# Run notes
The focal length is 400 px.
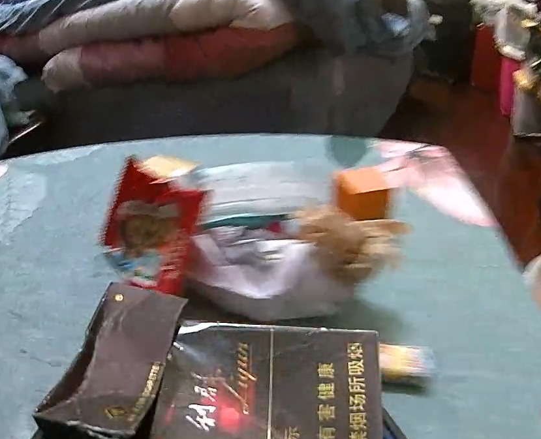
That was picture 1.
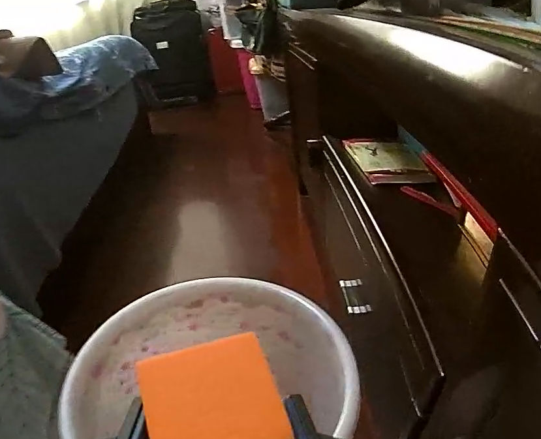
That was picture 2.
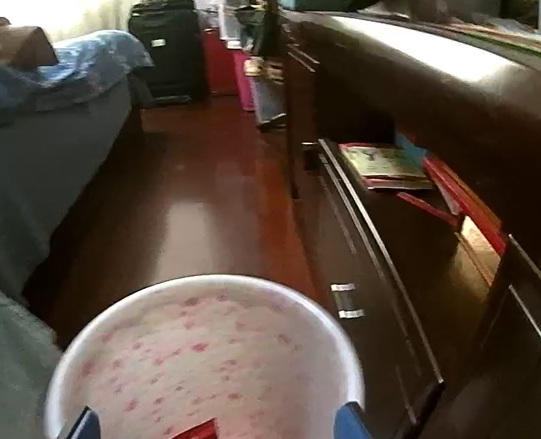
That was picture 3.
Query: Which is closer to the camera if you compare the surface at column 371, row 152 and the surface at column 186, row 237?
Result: The surface at column 371, row 152.
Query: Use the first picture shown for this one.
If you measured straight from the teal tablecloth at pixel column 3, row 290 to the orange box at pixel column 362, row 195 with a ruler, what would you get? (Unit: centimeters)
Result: ~27.4 cm.
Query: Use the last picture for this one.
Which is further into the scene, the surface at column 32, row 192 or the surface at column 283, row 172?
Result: The surface at column 283, row 172.
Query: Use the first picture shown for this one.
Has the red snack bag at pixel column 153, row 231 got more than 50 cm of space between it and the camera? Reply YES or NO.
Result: NO.
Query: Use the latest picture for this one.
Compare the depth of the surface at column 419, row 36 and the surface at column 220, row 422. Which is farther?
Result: The surface at column 220, row 422.
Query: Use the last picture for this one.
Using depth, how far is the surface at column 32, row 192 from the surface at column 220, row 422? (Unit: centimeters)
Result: ~72.5 cm.
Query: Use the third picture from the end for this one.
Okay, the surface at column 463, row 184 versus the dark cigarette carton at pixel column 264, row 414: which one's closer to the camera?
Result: The dark cigarette carton at pixel column 264, row 414.
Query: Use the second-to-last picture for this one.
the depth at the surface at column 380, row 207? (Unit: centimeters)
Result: ~56.2 cm.
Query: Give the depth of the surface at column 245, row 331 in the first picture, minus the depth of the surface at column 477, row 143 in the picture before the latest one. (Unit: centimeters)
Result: -11.4 cm.
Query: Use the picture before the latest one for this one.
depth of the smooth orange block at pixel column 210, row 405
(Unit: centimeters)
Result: ~9.0 cm.
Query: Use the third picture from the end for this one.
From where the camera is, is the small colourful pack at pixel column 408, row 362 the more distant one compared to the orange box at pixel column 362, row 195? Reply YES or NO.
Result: NO.
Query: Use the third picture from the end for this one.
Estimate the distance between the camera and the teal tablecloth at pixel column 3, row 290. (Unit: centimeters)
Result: ~25.1 cm.
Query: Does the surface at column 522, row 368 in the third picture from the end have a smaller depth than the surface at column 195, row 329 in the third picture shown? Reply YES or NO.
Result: YES.
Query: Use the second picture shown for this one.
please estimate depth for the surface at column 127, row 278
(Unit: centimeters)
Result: ~107.2 cm.
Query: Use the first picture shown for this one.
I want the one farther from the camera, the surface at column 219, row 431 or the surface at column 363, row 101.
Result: The surface at column 363, row 101.
